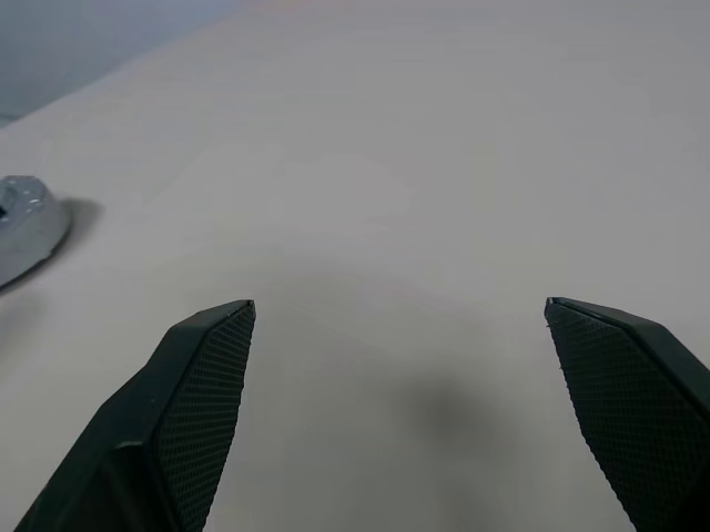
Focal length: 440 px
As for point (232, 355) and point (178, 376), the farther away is point (232, 355).
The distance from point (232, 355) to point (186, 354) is two centimetres.
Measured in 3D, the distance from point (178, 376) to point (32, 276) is twenty-four centimetres.
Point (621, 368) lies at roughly seven centimetres from the camera.
